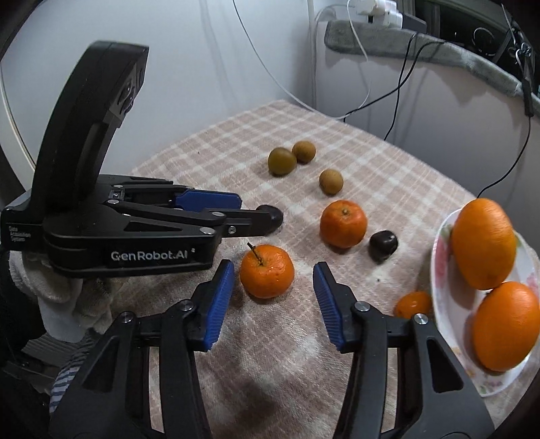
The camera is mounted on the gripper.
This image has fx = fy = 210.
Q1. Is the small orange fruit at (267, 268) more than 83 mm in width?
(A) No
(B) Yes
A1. A

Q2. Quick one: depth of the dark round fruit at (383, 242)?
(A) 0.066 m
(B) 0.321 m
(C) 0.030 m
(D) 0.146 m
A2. D

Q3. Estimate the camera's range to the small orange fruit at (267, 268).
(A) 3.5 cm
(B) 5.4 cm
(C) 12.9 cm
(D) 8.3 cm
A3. C

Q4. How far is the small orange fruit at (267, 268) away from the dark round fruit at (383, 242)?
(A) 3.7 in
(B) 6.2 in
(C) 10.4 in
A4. A

